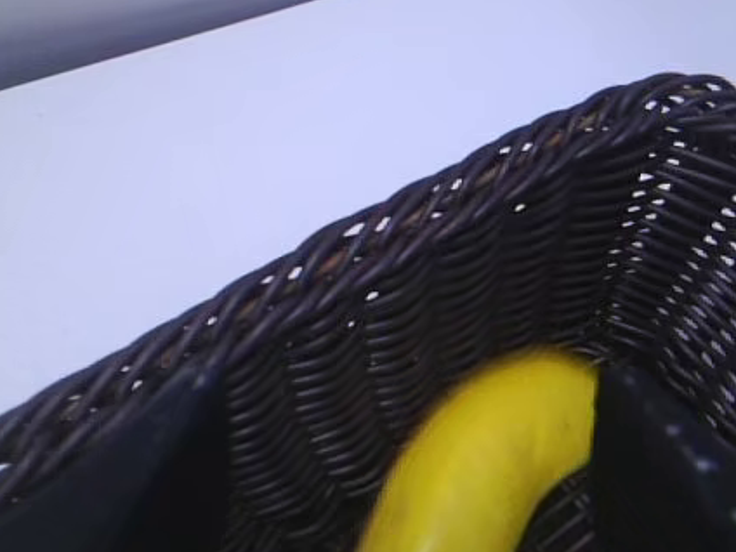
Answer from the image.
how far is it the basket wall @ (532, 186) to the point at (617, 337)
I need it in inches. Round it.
3
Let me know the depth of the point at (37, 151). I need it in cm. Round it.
31
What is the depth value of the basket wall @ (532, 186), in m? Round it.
0.23
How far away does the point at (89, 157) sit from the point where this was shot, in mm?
314
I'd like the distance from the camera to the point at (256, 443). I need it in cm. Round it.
23
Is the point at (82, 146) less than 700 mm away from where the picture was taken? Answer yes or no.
Yes.
